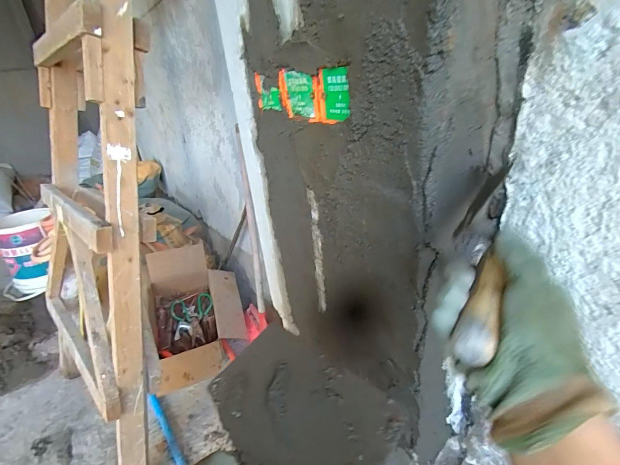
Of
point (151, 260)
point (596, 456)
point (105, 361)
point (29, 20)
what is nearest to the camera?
point (596, 456)

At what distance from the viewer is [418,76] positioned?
0.323 m

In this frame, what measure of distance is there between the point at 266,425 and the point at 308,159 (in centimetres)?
38.7

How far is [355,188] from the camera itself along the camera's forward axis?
46.5cm

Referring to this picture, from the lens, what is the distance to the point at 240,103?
637 mm

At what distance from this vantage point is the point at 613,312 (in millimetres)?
370

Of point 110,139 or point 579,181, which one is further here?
point 110,139

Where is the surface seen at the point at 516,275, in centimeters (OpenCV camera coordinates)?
(14.8, 3.1, 23.5)

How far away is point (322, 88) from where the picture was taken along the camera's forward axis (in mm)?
462

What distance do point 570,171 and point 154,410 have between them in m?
1.093

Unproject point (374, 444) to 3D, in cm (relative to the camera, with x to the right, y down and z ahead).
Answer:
(8.2, 26.8, 41.4)

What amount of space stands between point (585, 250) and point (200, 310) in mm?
1086

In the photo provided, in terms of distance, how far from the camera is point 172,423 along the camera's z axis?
910mm

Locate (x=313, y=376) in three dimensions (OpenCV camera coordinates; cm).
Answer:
(0.6, 21.3, 48.3)

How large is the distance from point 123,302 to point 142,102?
1.237ft

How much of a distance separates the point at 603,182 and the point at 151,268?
3.726ft

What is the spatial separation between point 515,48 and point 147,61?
119.2 cm

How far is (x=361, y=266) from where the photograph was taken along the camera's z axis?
0.515 m

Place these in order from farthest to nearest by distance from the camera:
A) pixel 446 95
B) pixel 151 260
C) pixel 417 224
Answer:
pixel 151 260 → pixel 417 224 → pixel 446 95

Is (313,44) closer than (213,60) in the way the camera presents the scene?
Yes

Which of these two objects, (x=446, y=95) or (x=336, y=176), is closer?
(x=446, y=95)

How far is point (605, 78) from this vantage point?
0.309 metres

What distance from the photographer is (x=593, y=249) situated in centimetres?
36.4
